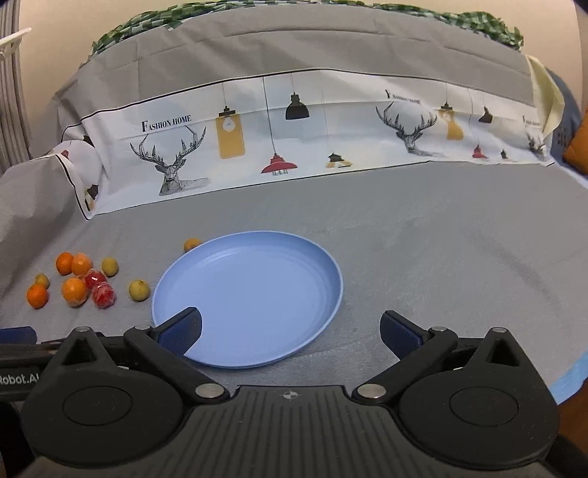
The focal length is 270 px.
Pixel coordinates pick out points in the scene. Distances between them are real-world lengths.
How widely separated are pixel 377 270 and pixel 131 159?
2.002ft

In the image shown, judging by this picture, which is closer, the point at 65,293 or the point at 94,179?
the point at 65,293

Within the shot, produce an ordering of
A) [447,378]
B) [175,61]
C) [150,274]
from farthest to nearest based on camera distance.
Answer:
[175,61], [150,274], [447,378]

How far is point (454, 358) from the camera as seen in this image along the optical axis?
0.073 m

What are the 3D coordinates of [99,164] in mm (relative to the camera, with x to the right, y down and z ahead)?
(-481, -207, 547)

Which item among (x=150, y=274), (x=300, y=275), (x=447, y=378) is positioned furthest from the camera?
(x=150, y=274)

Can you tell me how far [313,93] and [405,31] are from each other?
1.187ft

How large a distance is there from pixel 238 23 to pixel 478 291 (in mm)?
748

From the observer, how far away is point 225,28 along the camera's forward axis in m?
0.513

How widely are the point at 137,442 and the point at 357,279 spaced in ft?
0.927

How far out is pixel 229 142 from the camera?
619 mm

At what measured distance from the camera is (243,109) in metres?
0.597

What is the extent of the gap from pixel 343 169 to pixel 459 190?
0.259m

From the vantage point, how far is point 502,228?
0.358 meters

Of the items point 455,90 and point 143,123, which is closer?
point 143,123

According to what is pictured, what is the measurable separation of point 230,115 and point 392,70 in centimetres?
44.3

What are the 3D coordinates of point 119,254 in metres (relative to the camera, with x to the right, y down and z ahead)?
(-0.274, 0.013, 0.379)

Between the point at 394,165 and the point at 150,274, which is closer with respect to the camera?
the point at 150,274

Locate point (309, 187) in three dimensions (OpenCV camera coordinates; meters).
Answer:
(0.036, -0.114, 0.522)

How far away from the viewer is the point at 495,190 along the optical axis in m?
0.479

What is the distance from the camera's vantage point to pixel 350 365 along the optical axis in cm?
21.0

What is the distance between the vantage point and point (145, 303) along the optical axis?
28.8 cm

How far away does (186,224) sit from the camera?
440 millimetres
